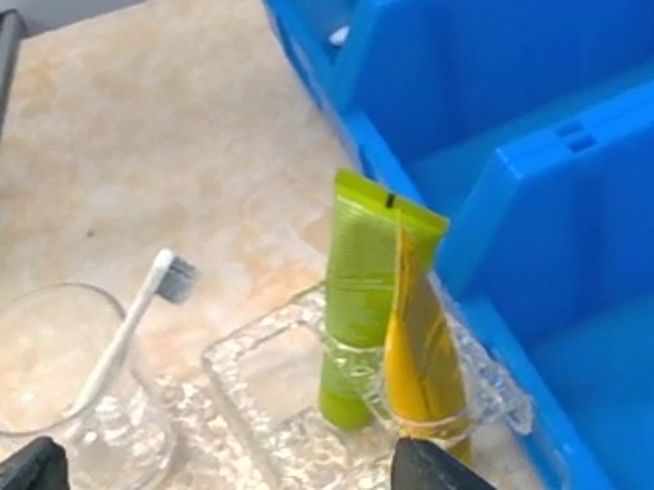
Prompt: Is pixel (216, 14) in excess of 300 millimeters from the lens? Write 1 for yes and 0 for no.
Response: 1

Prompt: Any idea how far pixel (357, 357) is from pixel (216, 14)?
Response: 43.6 centimeters

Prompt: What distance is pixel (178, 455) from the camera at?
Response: 43.3 centimeters

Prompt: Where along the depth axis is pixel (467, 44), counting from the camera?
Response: 49.6 centimeters

